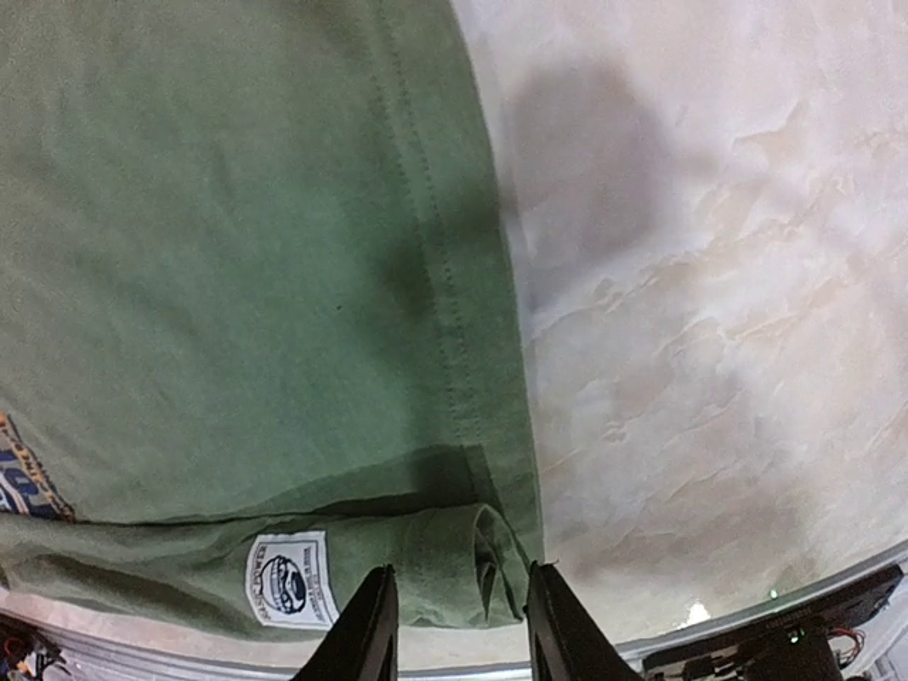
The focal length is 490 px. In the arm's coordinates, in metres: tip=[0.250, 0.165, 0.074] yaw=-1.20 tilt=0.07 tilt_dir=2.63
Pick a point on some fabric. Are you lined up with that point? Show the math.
Fabric: at (260, 325)
Going straight down, the gripper lands at: (469, 412)
Offset right in the picture ≈ -0.063 m
Offset up in the picture ≈ 0.031 m
Picture right, in the arm's axes = (cos(yaw), sin(yaw)) = (cos(-1.20), sin(-1.20)) = (0.362, -0.932)
Picture up, in the arm's axes = (-sin(yaw), cos(yaw)) = (0.932, 0.362)
Move = offset right · picture right + offset up · picture up = -0.063 · (0.362, -0.932) + 0.031 · (0.932, 0.362) = (0.006, 0.070) m
Target = tip + move = (0.250, 0.165) + (0.006, 0.070) = (0.256, 0.235) m
Distance to move = √(0.006² + 0.070²) = 0.070 m
Lined up (within 0.02 m)? 0.070 ≥ 0.02, so no
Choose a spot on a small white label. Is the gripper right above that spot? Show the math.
Small white label: at (288, 588)
Going straight down, the gripper lands at: (469, 412)
Offset right in the picture ≈ -0.068 m
Offset up in the picture ≈ -0.066 m
Picture right, in the arm's axes = (cos(yaw), sin(yaw)) = (cos(-1.20), sin(-1.20)) = (0.362, -0.932)
Picture up, in the arm's axes = (-sin(yaw), cos(yaw)) = (0.932, 0.362)
Move = offset right · picture right + offset up · picture up = -0.068 · (0.362, -0.932) + (-0.066) · (0.932, 0.362) = (-0.086, 0.039) m
Target = tip + move = (0.250, 0.165) + (-0.086, 0.039) = (0.164, 0.204) m
Distance to move = √((-0.086)² + 0.039²) = 0.094 m
Lined up (within 0.02 m)? 0.094 ≥ 0.02, so no
